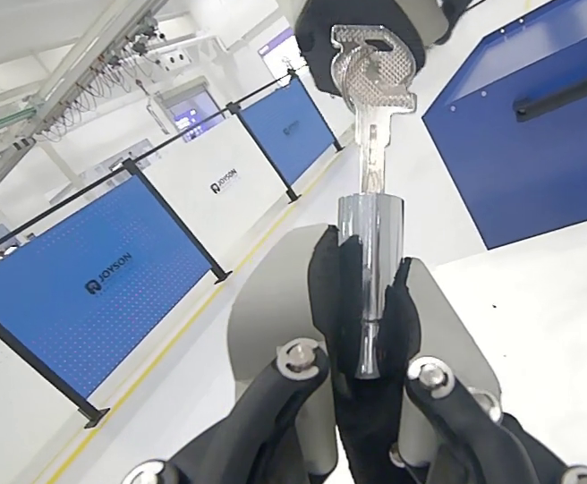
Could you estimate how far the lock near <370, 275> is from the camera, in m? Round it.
0.11 m
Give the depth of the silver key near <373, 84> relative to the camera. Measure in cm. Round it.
14 cm
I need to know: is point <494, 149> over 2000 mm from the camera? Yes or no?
no
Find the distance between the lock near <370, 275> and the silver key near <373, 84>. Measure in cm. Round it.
7 cm
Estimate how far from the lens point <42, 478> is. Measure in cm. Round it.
258 cm
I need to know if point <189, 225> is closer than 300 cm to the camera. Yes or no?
no
